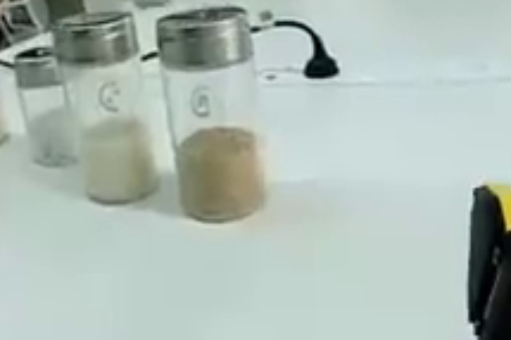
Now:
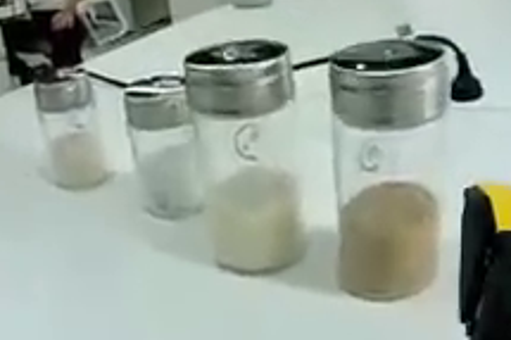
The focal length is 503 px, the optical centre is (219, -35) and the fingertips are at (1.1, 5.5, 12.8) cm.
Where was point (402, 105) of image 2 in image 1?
[209, 50]
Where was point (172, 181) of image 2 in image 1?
[54, 135]
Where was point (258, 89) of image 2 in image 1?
[107, 43]
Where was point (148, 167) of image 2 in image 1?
[36, 125]
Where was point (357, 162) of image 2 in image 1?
[189, 107]
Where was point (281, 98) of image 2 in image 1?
[125, 52]
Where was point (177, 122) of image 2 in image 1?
[54, 82]
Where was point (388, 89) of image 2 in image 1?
[197, 36]
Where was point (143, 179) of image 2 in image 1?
[33, 136]
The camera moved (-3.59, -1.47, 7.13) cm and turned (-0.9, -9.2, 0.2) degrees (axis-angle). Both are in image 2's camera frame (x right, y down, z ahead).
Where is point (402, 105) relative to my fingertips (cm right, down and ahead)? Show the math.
Same point in image 1: (209, 50)
Lens distortion: too large to triangulate
Estimated depth ~ 18.5 cm
Right of the camera ~ 7.3 cm
Down from the camera ~ 5.6 cm
Offset = (right, down, depth) - fingertips = (7.3, 5.6, 18.5) - (1.1, 5.5, 12.8) = (6.2, 0.1, 5.7) cm
Between the fingers? no
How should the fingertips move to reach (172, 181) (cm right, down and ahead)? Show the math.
Same point in image 1: (54, 135)
Lens distortion: noticeable, but triangulation still works here
Corrected for the turn = (54, 135) rotated by (0.9, 9.2, -0.2) degrees = (141, 120)
Parallax in y = 120 - 181 = -61 px
Pixels from centre = 120 - (-35) = 155 px
Depth = (focal length * move down - pixels from centre * move ahead) / parallax = (503 * (-1.47) - 155 * 7.13) / (-61) = (-739.41 - 1105.15) / (-61) = -1844.56 / (-61) = 30.2 cm
Right of the camera ~ -3.0 cm
Down from the camera ~ 14.0 cm
Offset = (right, down, depth) - fingertips = (-3.0, 14.0, 30.2) - (1.1, 5.5, 12.8) = (-4.1, 8.5, 17.4) cm
Between the fingers? no
